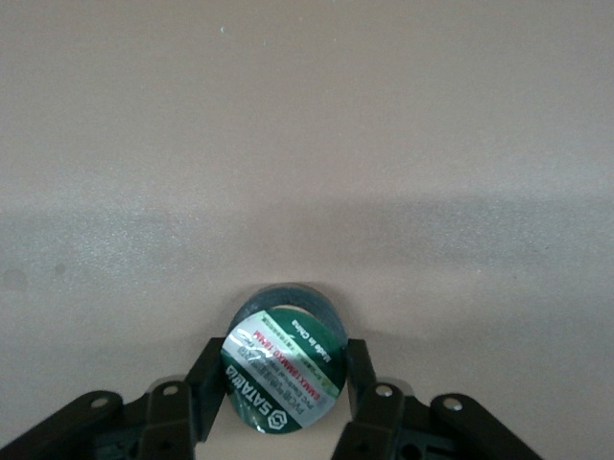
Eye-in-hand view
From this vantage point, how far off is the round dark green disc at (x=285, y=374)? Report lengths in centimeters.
Approx. 13.6 cm
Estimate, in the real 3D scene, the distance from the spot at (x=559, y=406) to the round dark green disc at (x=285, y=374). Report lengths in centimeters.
Approx. 12.3 cm
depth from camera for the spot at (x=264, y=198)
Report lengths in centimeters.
Approx. 16.0 cm
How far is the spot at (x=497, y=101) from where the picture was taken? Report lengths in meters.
Approx. 0.161 m
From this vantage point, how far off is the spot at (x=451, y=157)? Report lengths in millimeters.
Approx. 160 mm
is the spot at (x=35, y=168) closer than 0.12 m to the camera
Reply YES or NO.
NO
